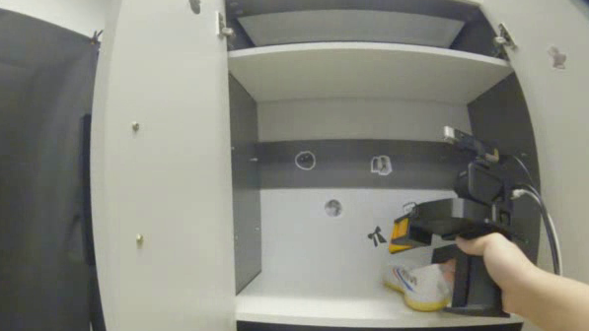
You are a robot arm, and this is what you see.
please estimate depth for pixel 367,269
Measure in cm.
Its depth is about 63.4 centimeters.

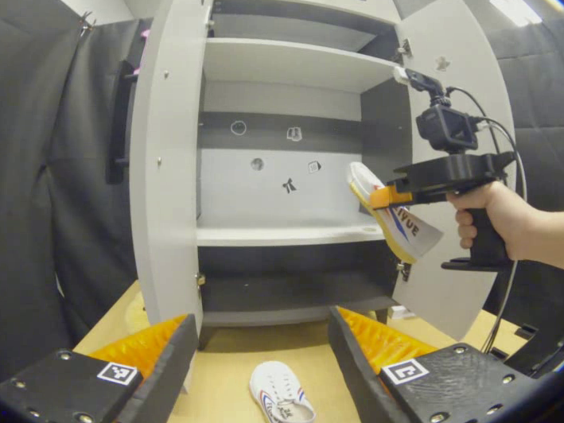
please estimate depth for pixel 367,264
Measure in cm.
Its depth is about 71.8 centimeters.

